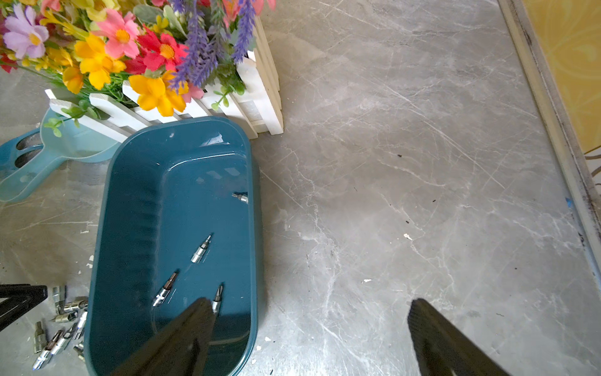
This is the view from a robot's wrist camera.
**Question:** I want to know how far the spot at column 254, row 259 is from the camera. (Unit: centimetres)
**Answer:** about 19.5 cm

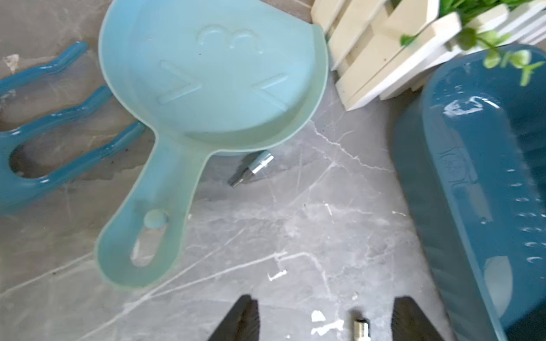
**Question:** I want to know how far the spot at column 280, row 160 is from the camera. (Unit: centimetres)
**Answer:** about 22.2 cm

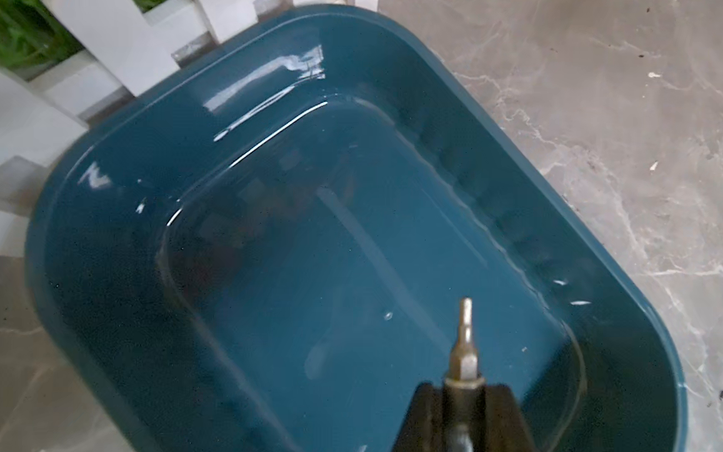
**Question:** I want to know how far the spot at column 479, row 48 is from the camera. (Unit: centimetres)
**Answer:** about 25.9 cm

